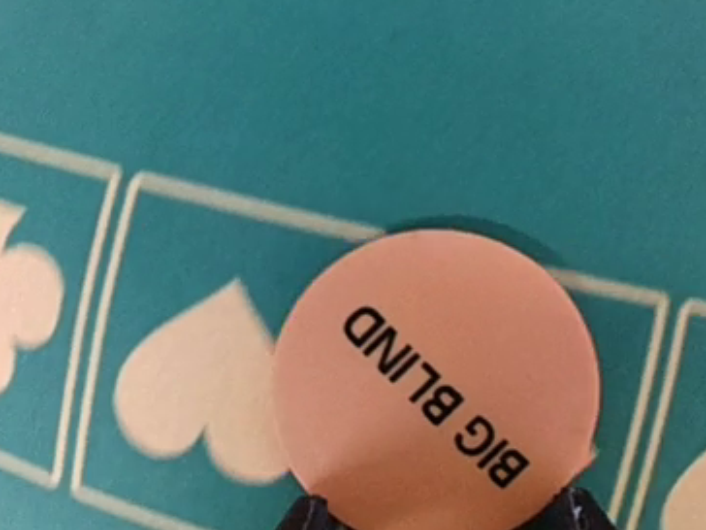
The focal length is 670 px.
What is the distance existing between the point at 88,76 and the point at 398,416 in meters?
0.076

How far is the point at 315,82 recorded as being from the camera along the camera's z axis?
10.3 centimetres

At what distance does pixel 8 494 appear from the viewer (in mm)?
107

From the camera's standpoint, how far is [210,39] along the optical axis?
0.105 meters

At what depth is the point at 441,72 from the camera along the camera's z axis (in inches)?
3.99

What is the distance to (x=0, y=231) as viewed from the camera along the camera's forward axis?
0.354 feet

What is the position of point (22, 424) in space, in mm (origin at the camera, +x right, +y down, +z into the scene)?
(-58, 29, 107)

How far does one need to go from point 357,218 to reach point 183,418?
4.2 centimetres

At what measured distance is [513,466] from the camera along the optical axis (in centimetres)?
9.4

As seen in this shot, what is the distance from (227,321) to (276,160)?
0.026 m

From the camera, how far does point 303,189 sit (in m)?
0.103

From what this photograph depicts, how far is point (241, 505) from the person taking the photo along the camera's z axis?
0.103 meters

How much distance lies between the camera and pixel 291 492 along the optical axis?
102 millimetres

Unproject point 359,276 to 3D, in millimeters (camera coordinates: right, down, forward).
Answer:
(1, 2, 97)

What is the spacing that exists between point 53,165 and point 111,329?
0.030 m

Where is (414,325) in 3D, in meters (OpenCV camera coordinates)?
(0.009, 0.009, 0.095)

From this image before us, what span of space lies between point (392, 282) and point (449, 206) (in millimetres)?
15

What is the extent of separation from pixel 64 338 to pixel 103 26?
54 millimetres
